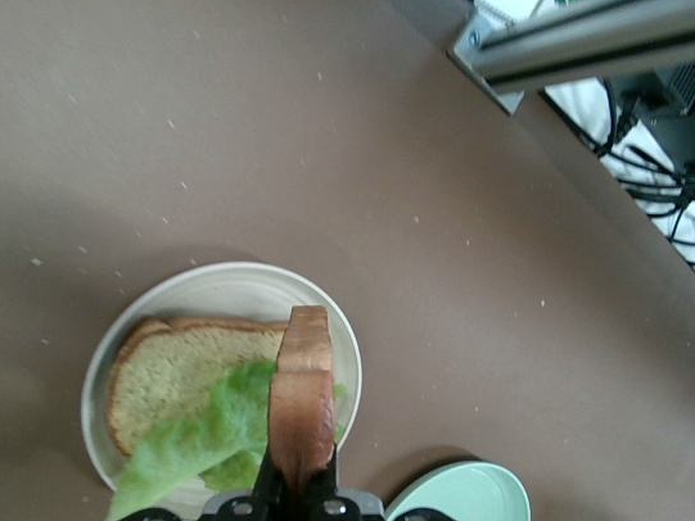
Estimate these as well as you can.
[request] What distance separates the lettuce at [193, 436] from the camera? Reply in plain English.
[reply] Roughly 12.8 inches from the viewpoint.
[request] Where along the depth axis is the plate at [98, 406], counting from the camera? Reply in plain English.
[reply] Close to 12.6 inches.
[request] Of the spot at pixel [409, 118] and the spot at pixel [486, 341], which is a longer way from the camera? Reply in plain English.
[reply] The spot at pixel [486, 341], I'd say.
